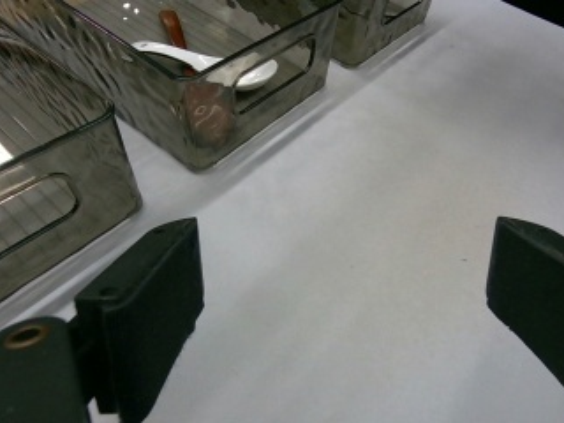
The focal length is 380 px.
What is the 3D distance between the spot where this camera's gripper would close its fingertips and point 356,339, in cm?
11.5

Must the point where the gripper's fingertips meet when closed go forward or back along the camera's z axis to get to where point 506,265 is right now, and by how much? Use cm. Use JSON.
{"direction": "back", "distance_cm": 2.6}

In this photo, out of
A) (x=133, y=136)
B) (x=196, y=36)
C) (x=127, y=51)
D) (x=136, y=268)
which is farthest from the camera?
(x=196, y=36)

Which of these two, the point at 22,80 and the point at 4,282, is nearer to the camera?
the point at 4,282

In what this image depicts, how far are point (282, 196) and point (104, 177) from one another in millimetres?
107

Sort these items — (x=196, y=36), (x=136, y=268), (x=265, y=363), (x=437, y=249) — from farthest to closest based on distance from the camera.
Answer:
(x=196, y=36)
(x=437, y=249)
(x=265, y=363)
(x=136, y=268)

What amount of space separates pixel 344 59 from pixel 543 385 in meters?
0.30

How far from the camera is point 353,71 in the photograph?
1.152 ft

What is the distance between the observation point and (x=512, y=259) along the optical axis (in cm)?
8.4

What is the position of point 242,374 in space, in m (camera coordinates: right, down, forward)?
(-0.019, 0.082, 0.194)

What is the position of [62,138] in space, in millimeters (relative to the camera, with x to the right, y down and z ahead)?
(-96, -32, 176)

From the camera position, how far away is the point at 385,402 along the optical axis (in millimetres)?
188

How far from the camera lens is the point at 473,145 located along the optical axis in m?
0.30

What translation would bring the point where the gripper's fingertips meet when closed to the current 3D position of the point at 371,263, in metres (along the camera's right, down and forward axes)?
(0.036, 0.025, 0.122)

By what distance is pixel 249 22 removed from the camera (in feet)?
1.16

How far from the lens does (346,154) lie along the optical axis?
11.34 inches

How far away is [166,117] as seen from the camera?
0.778 ft

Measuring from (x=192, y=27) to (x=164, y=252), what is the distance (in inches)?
13.57

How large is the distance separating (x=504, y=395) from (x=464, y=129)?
8.33 inches

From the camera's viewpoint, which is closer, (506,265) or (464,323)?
(506,265)

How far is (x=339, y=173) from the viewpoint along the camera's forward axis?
0.904 ft

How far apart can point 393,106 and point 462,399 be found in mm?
232

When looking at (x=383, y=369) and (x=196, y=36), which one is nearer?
(x=383, y=369)

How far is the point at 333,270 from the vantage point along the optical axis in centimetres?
23.0

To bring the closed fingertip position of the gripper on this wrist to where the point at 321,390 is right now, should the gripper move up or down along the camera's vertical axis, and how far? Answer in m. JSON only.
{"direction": "down", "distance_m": 0.082}

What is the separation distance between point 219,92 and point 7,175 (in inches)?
4.44

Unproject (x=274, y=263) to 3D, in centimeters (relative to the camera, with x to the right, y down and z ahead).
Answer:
(-0.4, 3.1, 23.1)
